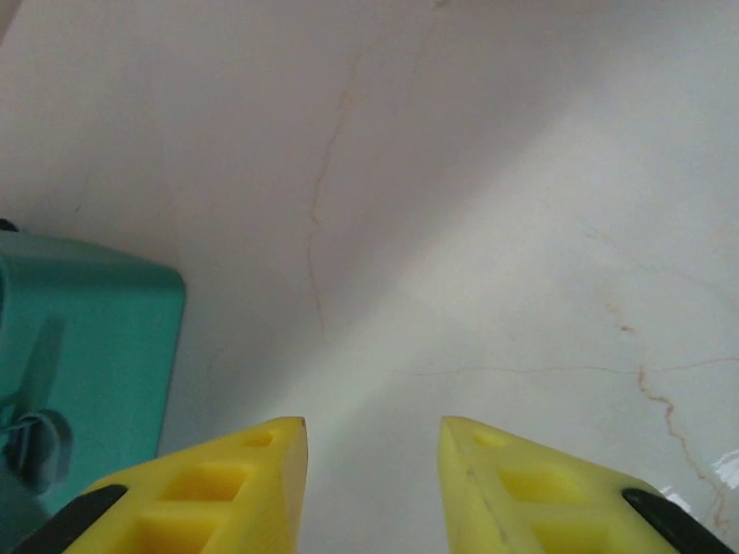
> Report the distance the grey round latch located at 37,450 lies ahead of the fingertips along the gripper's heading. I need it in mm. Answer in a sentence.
Measured along the approach axis, the fingertips are short of the grey round latch located at 37,450 by 112 millimetres.
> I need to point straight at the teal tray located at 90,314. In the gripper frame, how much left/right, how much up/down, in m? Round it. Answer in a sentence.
The sideways and vertical offset from the gripper's axis to the teal tray located at 90,314 is 0.17 metres left and 0.07 metres down.
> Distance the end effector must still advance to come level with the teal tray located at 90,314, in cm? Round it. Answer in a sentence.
The axial distance from the jaws to the teal tray located at 90,314 is 17 centimetres.
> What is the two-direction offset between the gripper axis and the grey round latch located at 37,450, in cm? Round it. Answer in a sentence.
Aligning the claw with the grey round latch located at 37,450 in gripper coordinates takes 19 centimetres left and 13 centimetres down.
